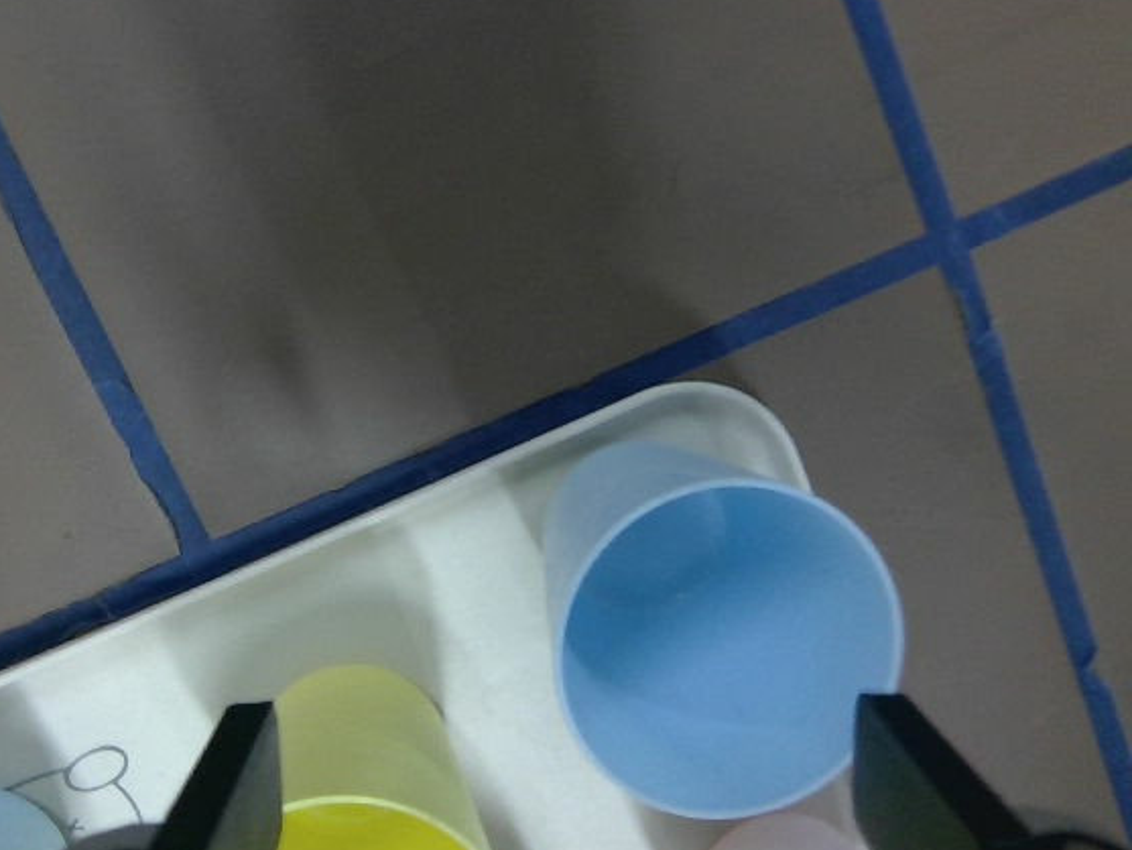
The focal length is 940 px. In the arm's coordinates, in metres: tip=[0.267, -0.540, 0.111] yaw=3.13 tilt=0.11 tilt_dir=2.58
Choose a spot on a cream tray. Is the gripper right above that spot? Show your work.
Cream tray: pixel (444, 562)
Spot straight below the gripper: (496, 522)
Error right in the image ≈ -0.015 m
Error up in the image ≈ -0.011 m
Image right, in the arm's axes = (cos(yaw), sin(yaw)) = (cos(3.13), sin(3.13)) = (-1.000, 0.012)
Image up, in the arm's axes = (-sin(yaw), cos(yaw)) = (-0.012, -1.000)
Move = error right × image right + error up × image up = -0.015 × (-1.000, 0.012) + (-0.011) × (-0.012, -1.000) = (0.015, 0.011) m
Target = tip + move = (0.267, -0.540) + (0.015, 0.011) = (0.282, -0.529) m
Length of the move = √(0.015² + 0.011²) = 0.019 m
Lined up (within 0.02 m)? 0.019 < 0.02, so yes
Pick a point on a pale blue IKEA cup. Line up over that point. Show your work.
Pale blue IKEA cup: pixel (726, 643)
Spot straight below the gripper: (496, 522)
Error right in the image ≈ 0.058 m
Error up in the image ≈ -0.026 m
Image right, in the arm's axes = (cos(yaw), sin(yaw)) = (cos(3.13), sin(3.13)) = (-1.000, 0.012)
Image up, in the arm's axes = (-sin(yaw), cos(yaw)) = (-0.012, -1.000)
Move = error right × image right + error up × image up = 0.058 × (-1.000, 0.012) + (-0.026) × (-0.012, -1.000) = (-0.058, 0.027) m
Target = tip + move = (0.267, -0.540) + (-0.058, 0.027) = (0.209, -0.513) m
Length of the move = √((-0.058)² + 0.027²) = 0.064 m
Lined up before moving (within 0.02 m)? 0.064 ≥ 0.02, so no
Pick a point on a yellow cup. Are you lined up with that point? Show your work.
Yellow cup: pixel (364, 773)
Spot straight below the gripper: (496, 522)
Error right in the image ≈ -0.036 m
Error up in the image ≈ -0.034 m
Image right, in the arm's axes = (cos(yaw), sin(yaw)) = (cos(3.13), sin(3.13)) = (-1.000, 0.012)
Image up, in the arm's axes = (-sin(yaw), cos(yaw)) = (-0.012, -1.000)
Move = error right × image right + error up × image up = -0.036 × (-1.000, 0.012) + (-0.034) × (-0.012, -1.000) = (0.036, 0.034) m
Target = tip + move = (0.267, -0.540) + (0.036, 0.034) = (0.303, -0.506) m
Length of the move = √(0.036² + 0.034²) = 0.050 m
Lined up (within 0.02 m)? 0.050 ≥ 0.02, so no
